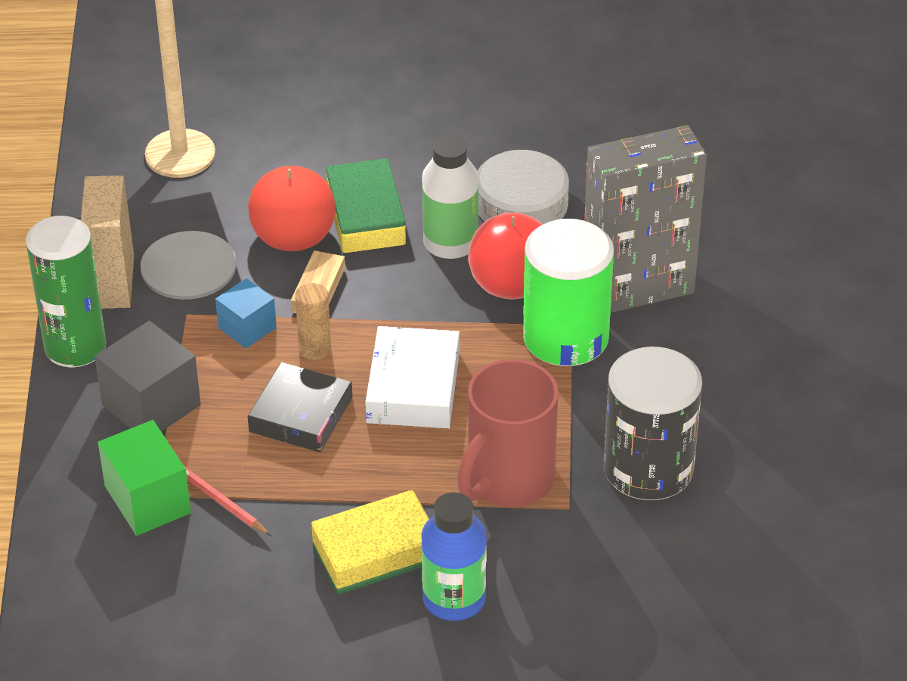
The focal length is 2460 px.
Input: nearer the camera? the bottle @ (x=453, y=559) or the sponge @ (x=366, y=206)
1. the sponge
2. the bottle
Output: 2
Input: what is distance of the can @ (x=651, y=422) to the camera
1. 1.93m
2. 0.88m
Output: 1
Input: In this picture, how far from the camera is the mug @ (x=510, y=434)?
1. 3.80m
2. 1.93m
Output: 2
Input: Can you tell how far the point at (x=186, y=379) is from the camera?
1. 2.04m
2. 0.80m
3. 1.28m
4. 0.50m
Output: 1
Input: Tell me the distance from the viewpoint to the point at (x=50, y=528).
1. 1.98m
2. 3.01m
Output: 1
